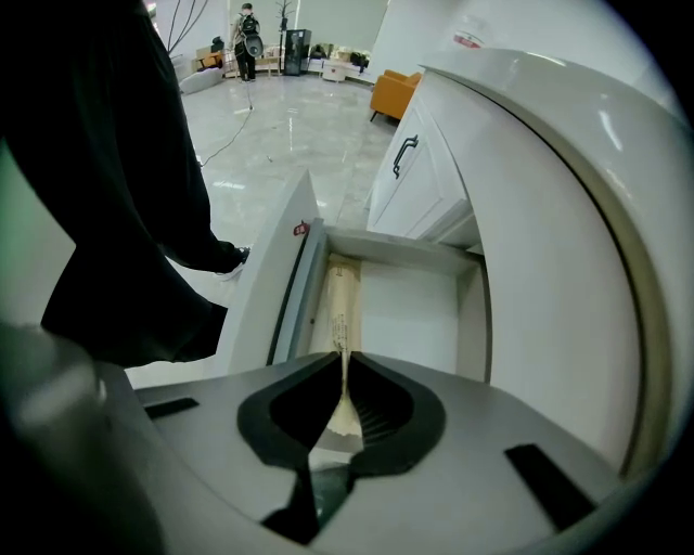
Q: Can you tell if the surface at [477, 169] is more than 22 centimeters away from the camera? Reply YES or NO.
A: NO.
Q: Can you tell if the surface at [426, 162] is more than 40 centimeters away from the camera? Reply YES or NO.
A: NO.
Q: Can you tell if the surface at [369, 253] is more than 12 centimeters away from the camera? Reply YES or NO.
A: YES.
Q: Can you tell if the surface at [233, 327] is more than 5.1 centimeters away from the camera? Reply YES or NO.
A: YES.
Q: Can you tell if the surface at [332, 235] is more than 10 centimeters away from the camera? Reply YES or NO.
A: YES.
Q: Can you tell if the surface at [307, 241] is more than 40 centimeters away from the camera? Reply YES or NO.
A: NO.
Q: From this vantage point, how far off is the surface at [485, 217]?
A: 12.0 centimeters.
